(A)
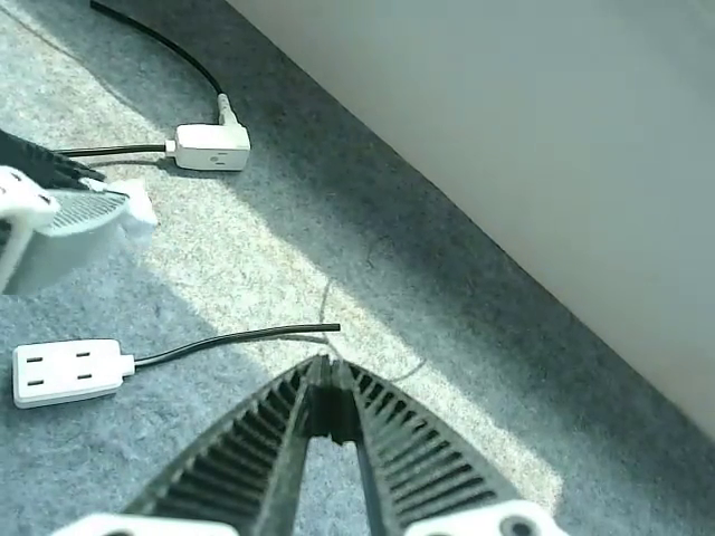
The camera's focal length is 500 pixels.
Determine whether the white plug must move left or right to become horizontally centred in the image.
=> right
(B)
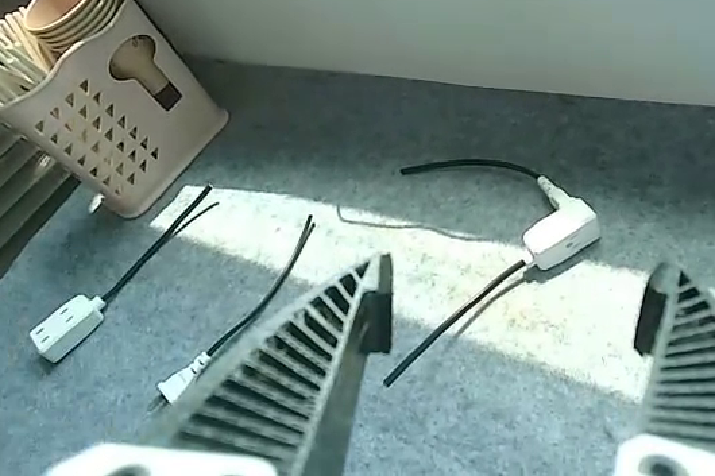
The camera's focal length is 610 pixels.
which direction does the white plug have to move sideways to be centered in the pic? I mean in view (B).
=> right
